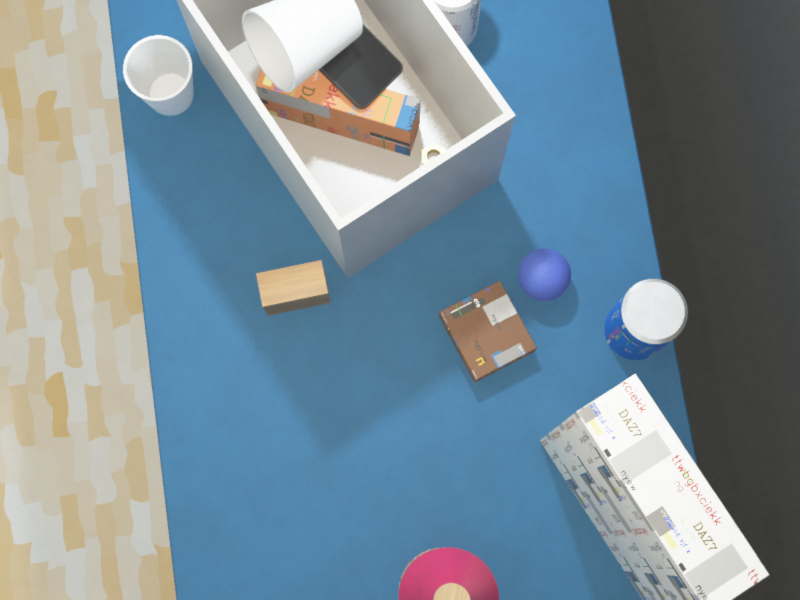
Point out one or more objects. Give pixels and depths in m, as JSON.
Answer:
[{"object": "ball", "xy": [544, 274], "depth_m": 1.380}, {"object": "cup", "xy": [160, 74], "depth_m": 1.472}]

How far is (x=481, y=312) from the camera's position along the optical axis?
4.596 feet

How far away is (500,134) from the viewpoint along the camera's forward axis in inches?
50.11

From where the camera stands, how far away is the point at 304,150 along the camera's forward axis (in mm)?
1460

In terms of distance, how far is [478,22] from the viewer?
149.2 centimetres

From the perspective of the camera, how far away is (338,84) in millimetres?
1364

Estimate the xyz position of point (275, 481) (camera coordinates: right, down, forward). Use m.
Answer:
(-0.132, 0.193, 1.395)

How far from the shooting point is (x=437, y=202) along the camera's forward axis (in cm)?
137.2

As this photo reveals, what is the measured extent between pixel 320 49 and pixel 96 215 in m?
0.904

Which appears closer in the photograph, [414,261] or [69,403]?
[414,261]

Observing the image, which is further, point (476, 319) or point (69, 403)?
point (69, 403)

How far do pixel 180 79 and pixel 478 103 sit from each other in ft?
1.213

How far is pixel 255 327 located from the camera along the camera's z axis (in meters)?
1.426

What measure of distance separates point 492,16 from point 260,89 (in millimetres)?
290

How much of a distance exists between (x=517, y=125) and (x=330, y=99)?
0.735 ft

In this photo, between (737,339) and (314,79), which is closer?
(314,79)

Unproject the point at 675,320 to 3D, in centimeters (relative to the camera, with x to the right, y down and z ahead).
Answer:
(27.3, 2.0, 130.4)

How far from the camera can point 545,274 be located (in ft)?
4.526
